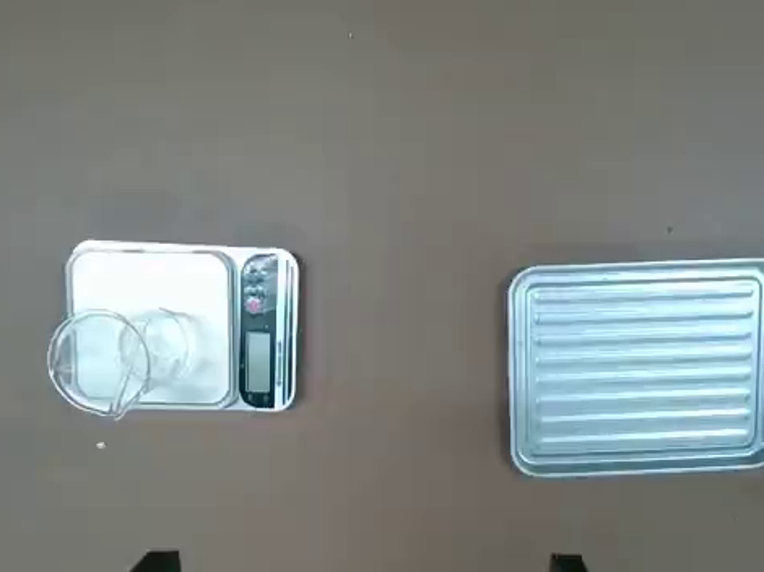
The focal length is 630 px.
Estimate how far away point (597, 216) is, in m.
0.57
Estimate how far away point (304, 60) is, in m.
0.56
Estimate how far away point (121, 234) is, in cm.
57.5
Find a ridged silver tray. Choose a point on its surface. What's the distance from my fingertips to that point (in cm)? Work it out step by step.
Where the fingertips would meet: at (369, 564), depth ≈ 15.6 cm
Ridged silver tray: at (647, 366), depth ≈ 59.1 cm
Ahead = object depth - fingertip depth = 59.1 - 15.6 = 43.5 cm
Right of the fingertips ≈ 23.8 cm
Down from the fingertips ≈ -4.5 cm
Distance = √(ahead² + right² + down²) = √(43.5² + 23.8² + (-4.5)²) = 49.8 cm
